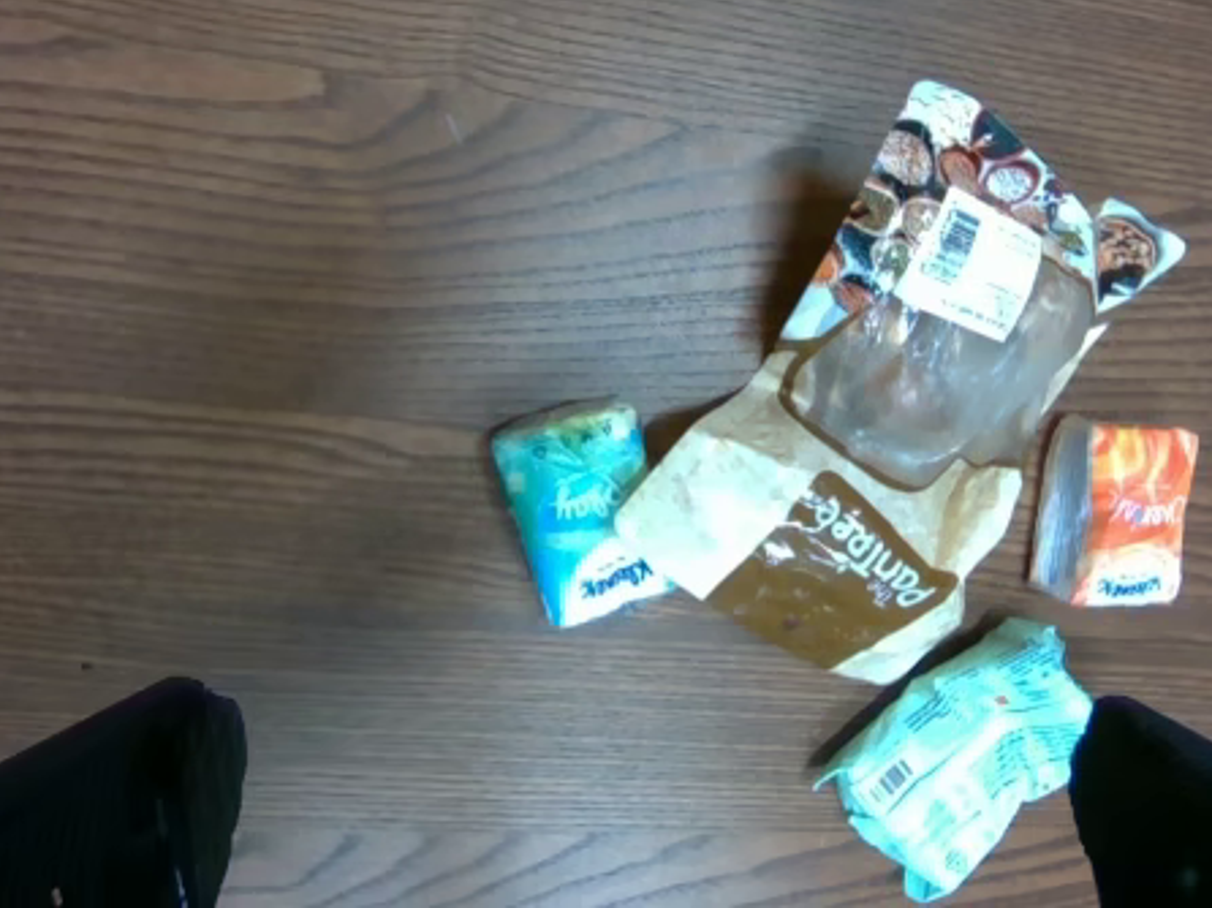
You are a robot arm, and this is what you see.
Question: Looking from the bottom of the picture upward, is the white barcode label @ x=968, y=273 seen earlier than the packet @ x=963, y=754?
Answer: no

Question: Which way should a virtual pan shift the view, left or right, so that the white barcode label @ x=968, y=273 drifts toward the centre?
Answer: right

